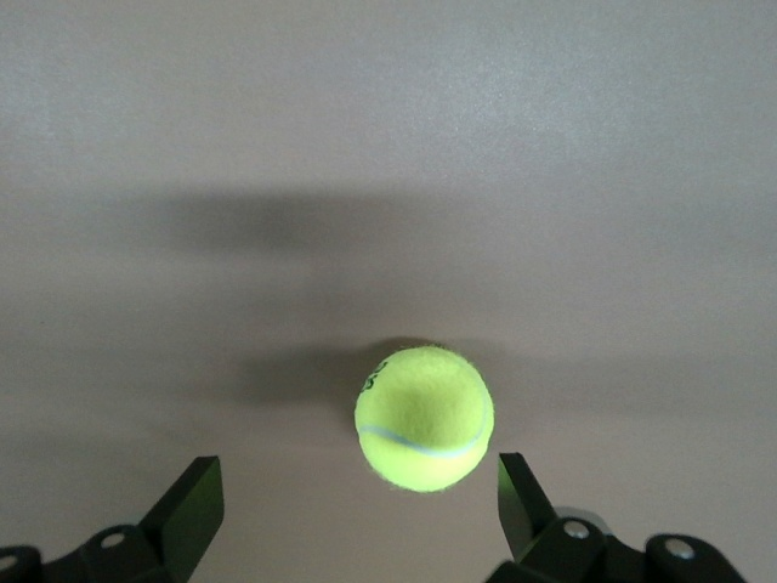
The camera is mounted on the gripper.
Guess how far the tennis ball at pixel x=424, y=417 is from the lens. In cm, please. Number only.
20.8
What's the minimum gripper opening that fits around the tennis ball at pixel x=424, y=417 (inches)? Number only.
2.7
